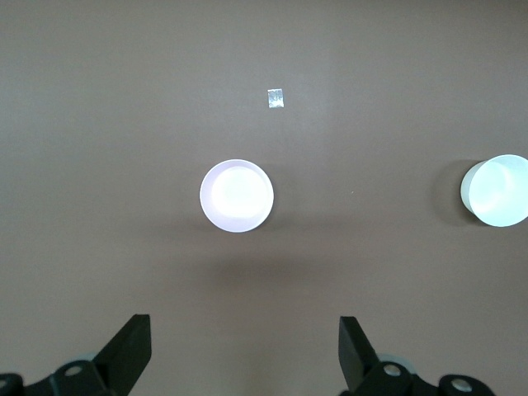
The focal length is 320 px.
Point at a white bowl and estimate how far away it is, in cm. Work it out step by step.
Pixel: (497, 190)
Endpoints: (493, 157), (493, 226)
Size in pixels = 226 - 157 = 69 px
True size ~ 11.9 cm
Depth = focal length * true size / size in pixels = 320 * 11.9 / 69 = 55.2 cm
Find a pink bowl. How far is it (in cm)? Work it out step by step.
Pixel: (238, 195)
Endpoints: (210, 169), (263, 222)
Size in pixels = sqrt((263 - 210)**2 + (222 - 169)**2) = 75 px
True size ~ 12.8 cm
Depth = focal length * true size / size in pixels = 320 * 12.8 / 75 = 54.6 cm
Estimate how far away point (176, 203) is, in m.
0.57
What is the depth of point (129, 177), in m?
0.56
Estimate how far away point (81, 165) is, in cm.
55.2
